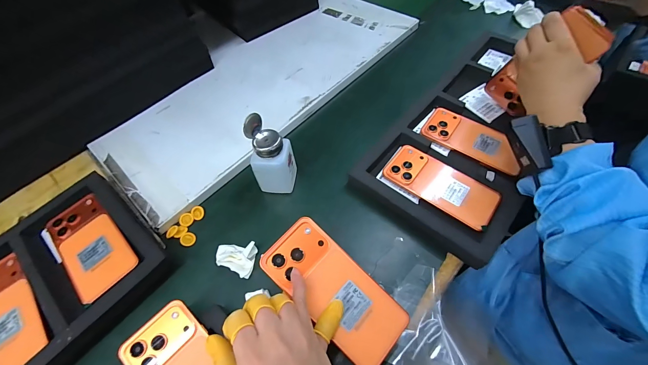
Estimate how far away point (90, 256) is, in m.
0.384
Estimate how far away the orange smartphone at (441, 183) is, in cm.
42.7
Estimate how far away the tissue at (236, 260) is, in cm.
38.7
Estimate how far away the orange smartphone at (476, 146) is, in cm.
46.3
